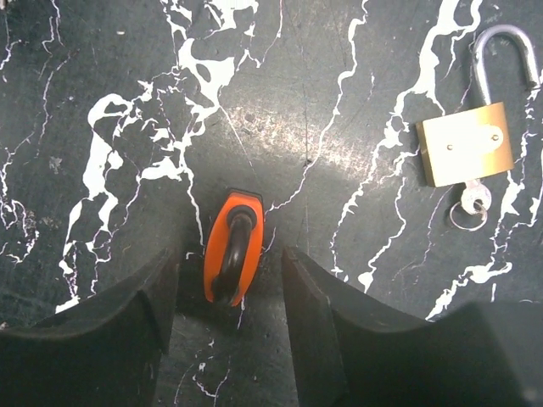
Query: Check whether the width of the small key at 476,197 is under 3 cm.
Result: yes
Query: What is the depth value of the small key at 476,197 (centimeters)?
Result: Somewhere near 17.0 cm.
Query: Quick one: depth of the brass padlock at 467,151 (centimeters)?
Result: It's about 16.2 cm away.
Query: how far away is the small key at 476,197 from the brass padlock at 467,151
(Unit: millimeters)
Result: Estimated: 24 mm.
